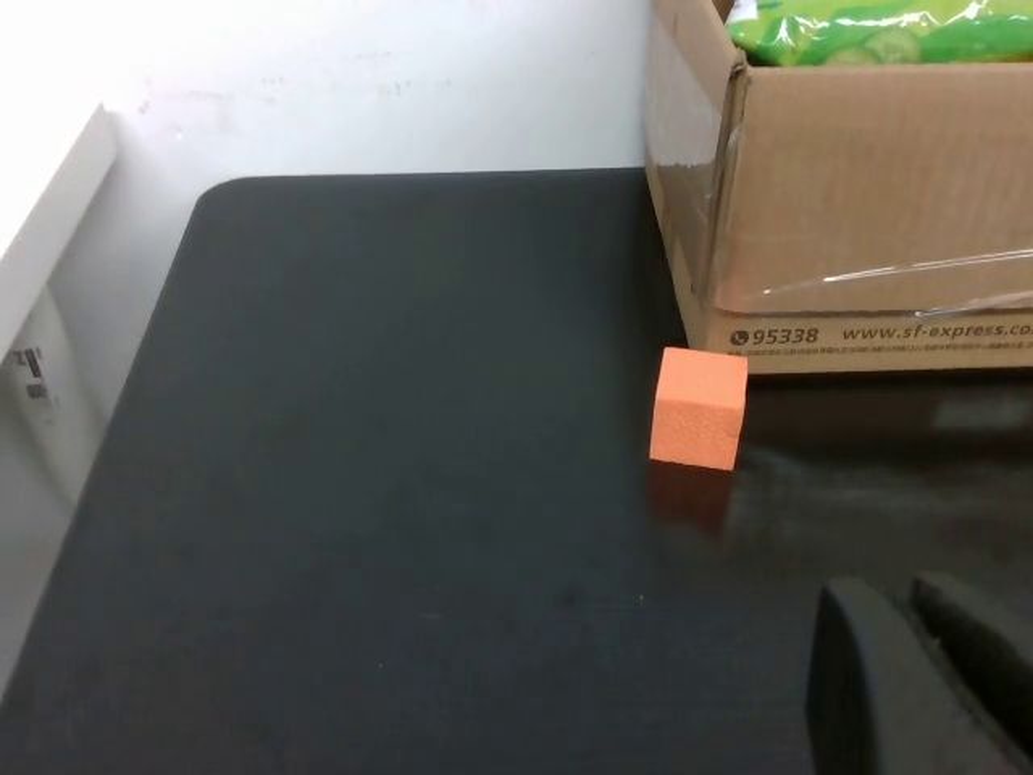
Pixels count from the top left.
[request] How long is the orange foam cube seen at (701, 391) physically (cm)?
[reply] Estimated 5.1 centimetres.
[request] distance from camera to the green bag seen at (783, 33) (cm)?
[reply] 48.0 centimetres or so.
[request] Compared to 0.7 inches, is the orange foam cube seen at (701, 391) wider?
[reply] yes
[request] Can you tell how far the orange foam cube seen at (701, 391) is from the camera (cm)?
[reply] Approximately 41.5 centimetres.
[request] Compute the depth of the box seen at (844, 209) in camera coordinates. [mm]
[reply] Maybe 406 millimetres.
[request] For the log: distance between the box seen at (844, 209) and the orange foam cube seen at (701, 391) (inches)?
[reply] About 3.7 inches, straight-line.
